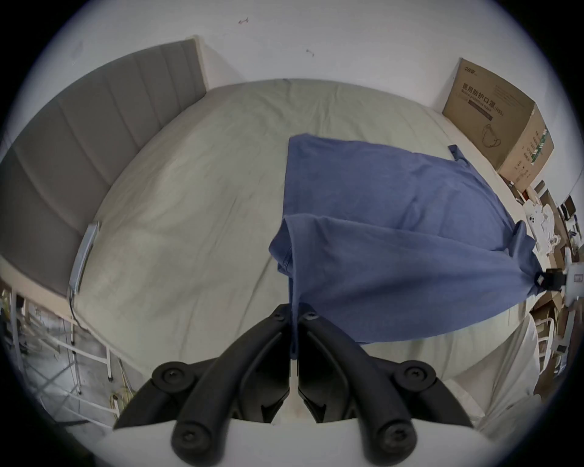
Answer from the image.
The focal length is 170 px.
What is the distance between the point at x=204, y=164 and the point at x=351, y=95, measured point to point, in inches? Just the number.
25.3
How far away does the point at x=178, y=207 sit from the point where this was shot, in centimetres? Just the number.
23.2
